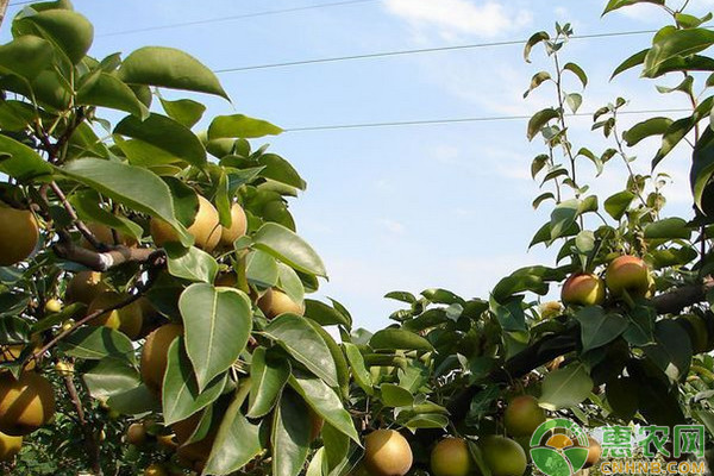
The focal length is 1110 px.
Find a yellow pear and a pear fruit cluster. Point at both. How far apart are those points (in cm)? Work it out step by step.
Yellow pear: at (157, 355), depth ≈ 127.1 cm
Pear fruit cluster: at (613, 282), depth ≈ 179.5 cm
Offset across the image ≈ 64.7 cm
Depth offset = 179.5 - 127.1 = 52.4 cm
Total distance = √(offset across the image² + depth offset²) = √(64.7² + 52.4²) = 83.3 cm
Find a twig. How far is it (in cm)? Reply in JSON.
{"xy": [76, 218], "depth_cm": 123.9}
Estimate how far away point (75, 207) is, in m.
1.320
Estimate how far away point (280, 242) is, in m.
1.329
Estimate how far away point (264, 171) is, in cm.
152.0
